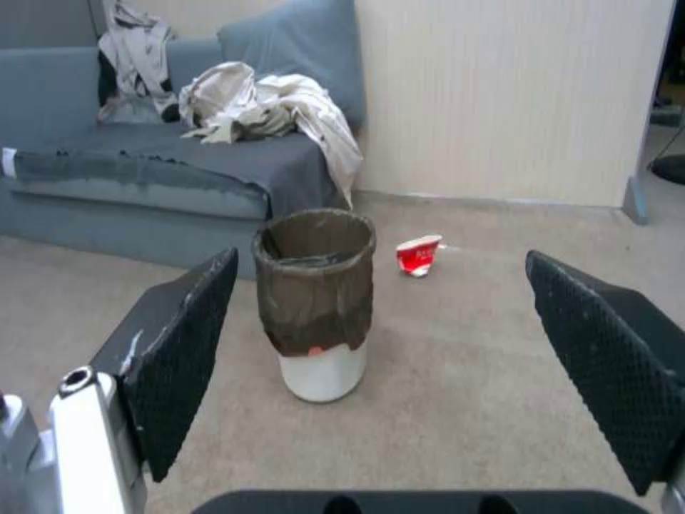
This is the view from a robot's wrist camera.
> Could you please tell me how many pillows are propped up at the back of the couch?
There is one pillow propped up at the back of the couch.
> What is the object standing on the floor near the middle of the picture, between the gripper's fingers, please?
It is a white trash can lined with a dark plastic bag.
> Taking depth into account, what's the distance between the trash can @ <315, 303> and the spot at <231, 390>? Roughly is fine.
~276 mm.
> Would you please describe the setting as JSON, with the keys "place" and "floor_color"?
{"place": "indoors", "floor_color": "beige-grey"}
